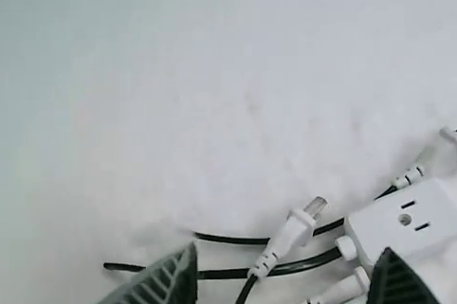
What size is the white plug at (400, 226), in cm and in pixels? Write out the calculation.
Real size ≈ 5.5 cm
Opposite edges: (340, 250), (454, 206)
Size in the image = √((454 - 340)² + (250 - 206)²) = 122 px
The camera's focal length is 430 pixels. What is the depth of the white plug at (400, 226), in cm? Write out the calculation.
Depth = focal length × real size / size in the image = 430 × 5.5 / 122 = 19.4 cm
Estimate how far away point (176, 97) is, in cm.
28.9
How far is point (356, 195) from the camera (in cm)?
22.4
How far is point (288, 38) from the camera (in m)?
0.29
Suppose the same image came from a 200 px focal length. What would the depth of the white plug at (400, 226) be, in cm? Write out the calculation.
Depth = focal length × real size / size in the image = 200 × 5.5 / 122 = 9.0 cm
